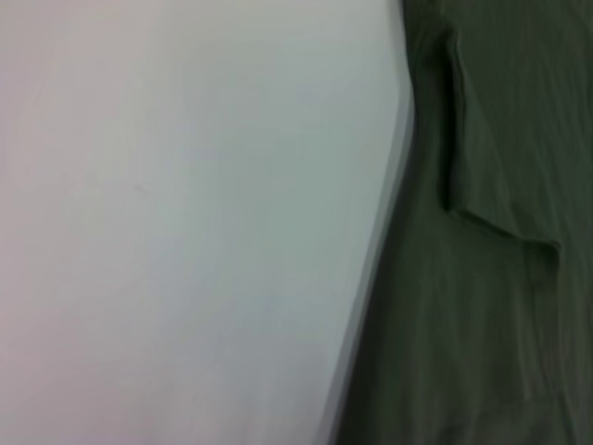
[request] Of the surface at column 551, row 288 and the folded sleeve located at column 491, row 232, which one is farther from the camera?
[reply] surface at column 551, row 288
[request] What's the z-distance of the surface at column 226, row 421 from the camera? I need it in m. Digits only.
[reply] 0.171
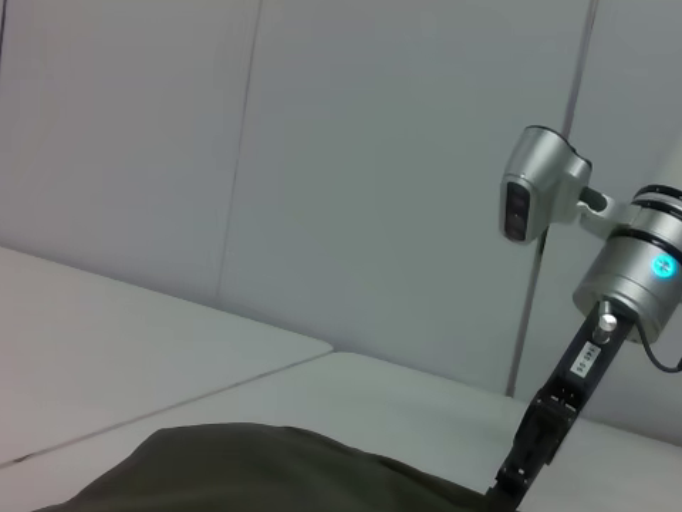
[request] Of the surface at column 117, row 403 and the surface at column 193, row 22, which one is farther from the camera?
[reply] surface at column 193, row 22
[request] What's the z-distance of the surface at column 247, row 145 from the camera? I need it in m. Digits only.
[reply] 1.036
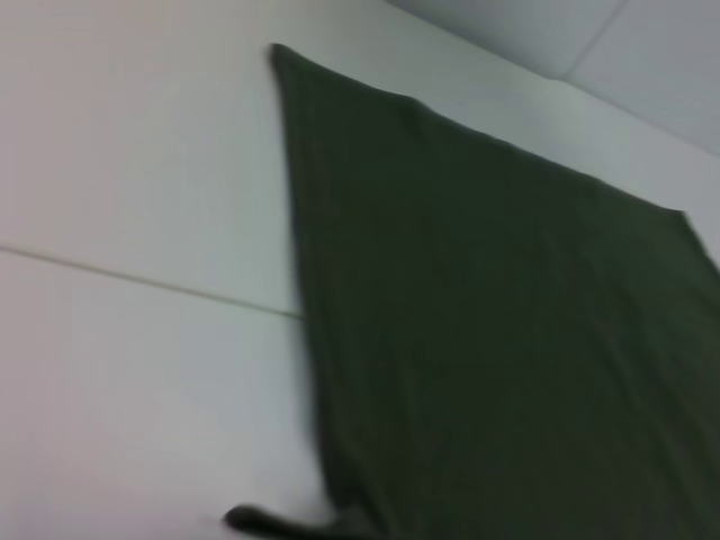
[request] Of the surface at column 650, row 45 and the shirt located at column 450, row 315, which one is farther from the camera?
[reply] surface at column 650, row 45
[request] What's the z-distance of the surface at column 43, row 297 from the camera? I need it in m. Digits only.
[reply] 0.298
